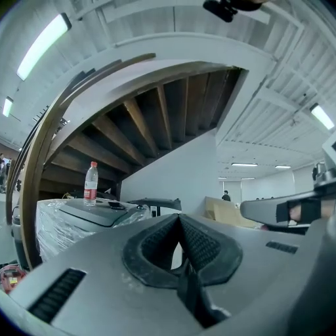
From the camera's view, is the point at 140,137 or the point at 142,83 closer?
the point at 142,83

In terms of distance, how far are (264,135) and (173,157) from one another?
239.2cm

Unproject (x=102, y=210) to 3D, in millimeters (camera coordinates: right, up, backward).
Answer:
(-306, -195, -397)

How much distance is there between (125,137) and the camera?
102.5 cm

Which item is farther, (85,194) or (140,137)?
(140,137)

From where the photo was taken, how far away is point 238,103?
1015 millimetres

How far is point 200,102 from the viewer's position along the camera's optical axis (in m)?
0.989

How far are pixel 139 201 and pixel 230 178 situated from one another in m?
4.731

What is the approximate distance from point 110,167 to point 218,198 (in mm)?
1690

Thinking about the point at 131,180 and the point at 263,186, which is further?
the point at 263,186

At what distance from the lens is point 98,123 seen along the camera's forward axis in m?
0.636

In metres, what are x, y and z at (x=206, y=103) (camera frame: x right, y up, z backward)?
(0.505, 0.865, -1.132)

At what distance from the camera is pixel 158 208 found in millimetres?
1063

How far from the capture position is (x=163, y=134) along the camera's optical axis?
1235mm

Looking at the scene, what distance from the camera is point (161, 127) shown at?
1104mm

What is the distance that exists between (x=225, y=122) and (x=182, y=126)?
0.800m

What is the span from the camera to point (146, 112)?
88.2 centimetres
